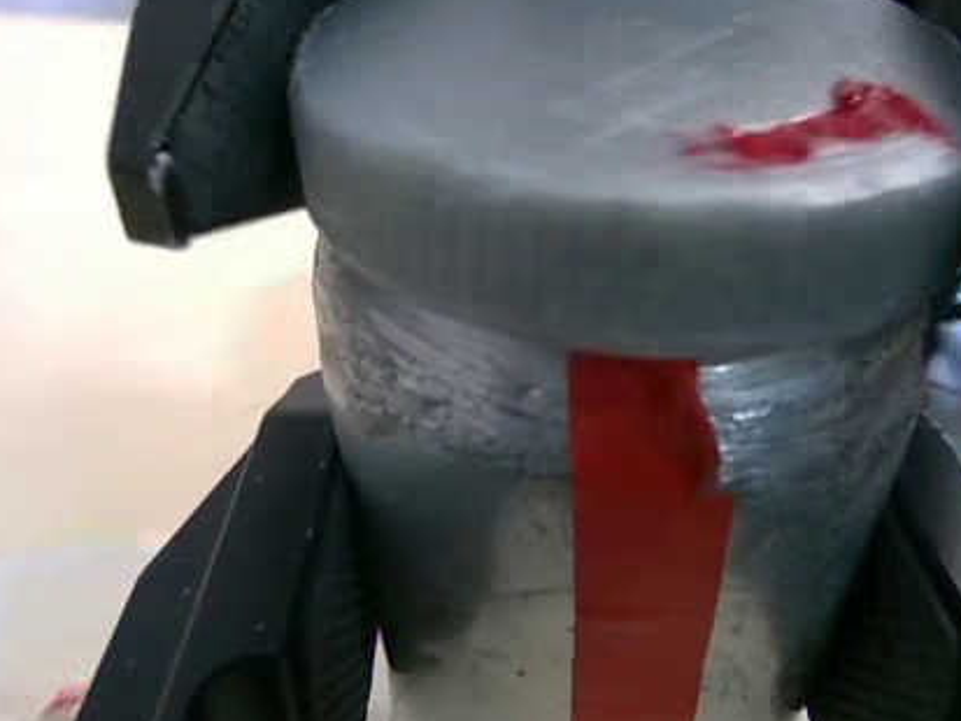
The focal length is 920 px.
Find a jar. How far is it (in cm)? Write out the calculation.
Pixel: (601, 557)
Edge pixels: (331, 407), (917, 407)
Apparent size = 917 − 331 = 586 px
True size ≈ 4.2 cm
Depth = focal length × true size / apparent size = 920 × 4.2 / 586 = 6.6 cm
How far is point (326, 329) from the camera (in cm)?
6.6
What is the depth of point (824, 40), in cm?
6.4
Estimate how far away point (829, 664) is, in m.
0.077
